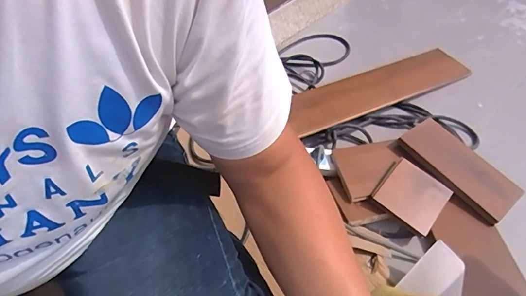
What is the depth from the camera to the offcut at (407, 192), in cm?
74.5
